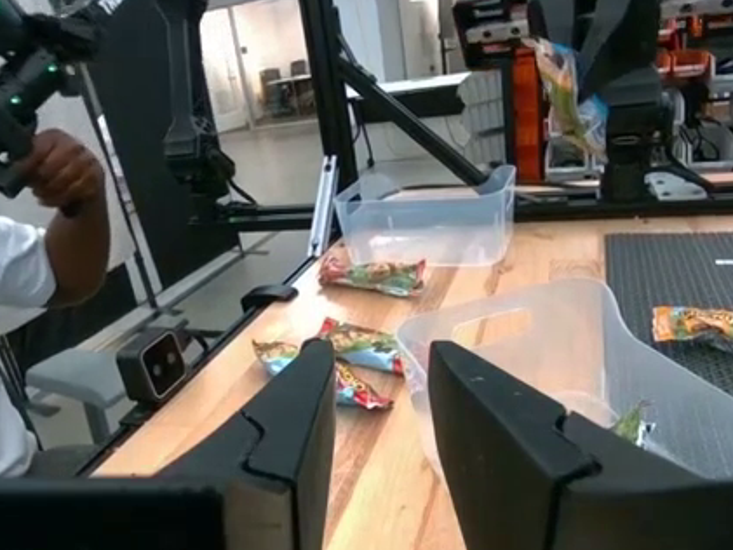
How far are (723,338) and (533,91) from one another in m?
2.216

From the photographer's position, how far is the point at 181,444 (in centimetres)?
39.2

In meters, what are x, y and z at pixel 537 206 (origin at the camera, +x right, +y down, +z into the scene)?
(0.218, -0.088, 0.735)

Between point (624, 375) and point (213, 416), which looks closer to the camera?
point (624, 375)

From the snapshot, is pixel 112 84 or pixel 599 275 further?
pixel 112 84

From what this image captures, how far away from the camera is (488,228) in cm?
62.6

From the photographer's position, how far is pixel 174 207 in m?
3.086

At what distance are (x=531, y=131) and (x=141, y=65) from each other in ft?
6.628

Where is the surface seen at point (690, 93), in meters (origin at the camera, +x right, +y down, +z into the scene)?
(1.154, -0.651, 2.061)

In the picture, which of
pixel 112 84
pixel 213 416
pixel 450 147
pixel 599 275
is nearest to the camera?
pixel 213 416

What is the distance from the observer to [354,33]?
4484 millimetres

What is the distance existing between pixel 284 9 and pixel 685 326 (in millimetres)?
4279

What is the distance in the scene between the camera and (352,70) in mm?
736

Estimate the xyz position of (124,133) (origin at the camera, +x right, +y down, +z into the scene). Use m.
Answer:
(-1.234, -0.723, 2.766)

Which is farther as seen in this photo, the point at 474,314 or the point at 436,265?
the point at 436,265

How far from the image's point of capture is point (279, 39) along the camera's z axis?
162.29 inches

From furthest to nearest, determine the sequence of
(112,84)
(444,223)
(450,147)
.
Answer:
(112,84) > (450,147) > (444,223)

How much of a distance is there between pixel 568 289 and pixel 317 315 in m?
0.271

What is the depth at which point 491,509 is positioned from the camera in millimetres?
77

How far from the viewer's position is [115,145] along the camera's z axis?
8.923ft

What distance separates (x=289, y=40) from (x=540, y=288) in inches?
165.91

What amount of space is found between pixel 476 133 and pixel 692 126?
93.2 cm

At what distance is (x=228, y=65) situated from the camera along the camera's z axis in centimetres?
414.7
